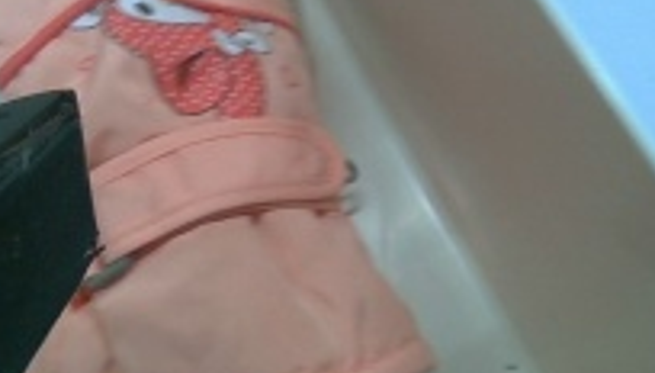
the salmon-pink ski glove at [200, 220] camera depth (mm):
175
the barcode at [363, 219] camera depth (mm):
Not in frame.
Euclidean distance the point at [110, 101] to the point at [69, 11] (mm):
31
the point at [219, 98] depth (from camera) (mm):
191
